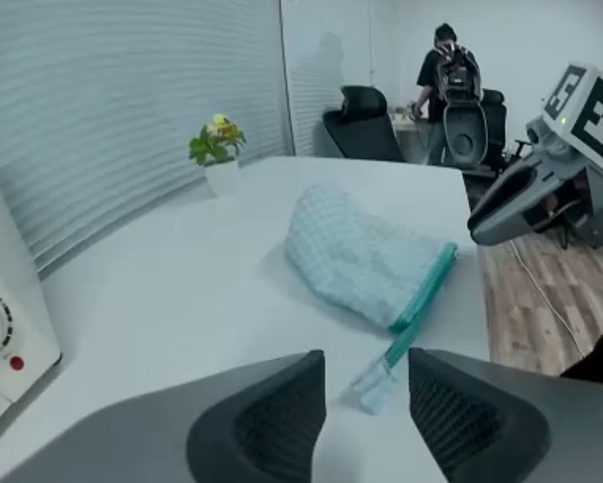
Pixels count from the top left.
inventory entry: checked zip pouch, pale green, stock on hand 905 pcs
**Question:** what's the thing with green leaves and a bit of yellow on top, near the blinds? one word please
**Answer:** plant

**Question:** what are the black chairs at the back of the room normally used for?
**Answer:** sitting on

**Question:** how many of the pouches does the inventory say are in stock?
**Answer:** 905 pcs

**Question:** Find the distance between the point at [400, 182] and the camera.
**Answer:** 46.1 cm.

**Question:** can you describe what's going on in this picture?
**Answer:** a dark gripper is reaching over a white table with a pale green checked pouch lying on it, and there's a small potted plant near the window blinds. another robot gripper is visible on the right. in the background someone wearing a backpack stands near some black office chairs.

